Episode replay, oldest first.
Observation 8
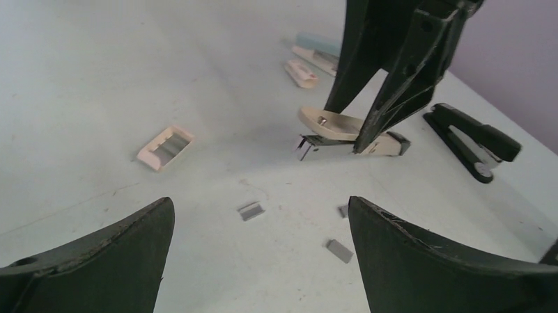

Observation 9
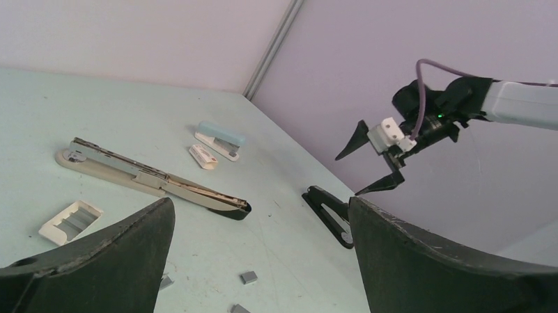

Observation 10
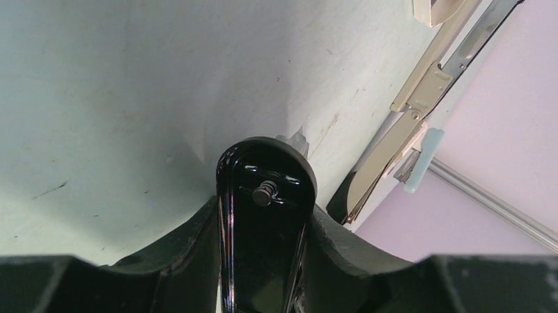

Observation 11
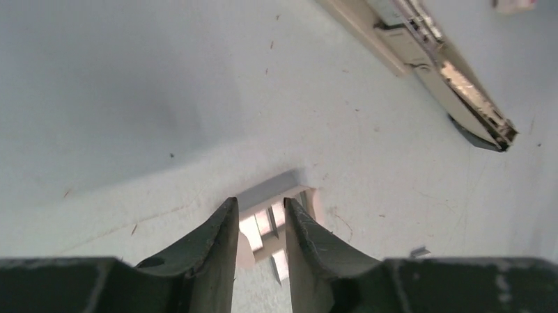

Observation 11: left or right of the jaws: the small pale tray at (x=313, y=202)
Right for the small pale tray at (x=313, y=202).
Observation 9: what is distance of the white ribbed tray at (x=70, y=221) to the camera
About 34.8 centimetres.
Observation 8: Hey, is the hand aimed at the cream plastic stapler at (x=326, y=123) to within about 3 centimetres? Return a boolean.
false
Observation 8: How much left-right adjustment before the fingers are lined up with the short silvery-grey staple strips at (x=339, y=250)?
Approximately 8.3 centimetres to the right.
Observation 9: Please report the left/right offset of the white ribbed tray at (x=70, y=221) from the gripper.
Around 22.5 centimetres to the left.
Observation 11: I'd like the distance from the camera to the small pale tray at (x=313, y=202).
The small pale tray at (x=313, y=202) sits about 21.1 centimetres away.
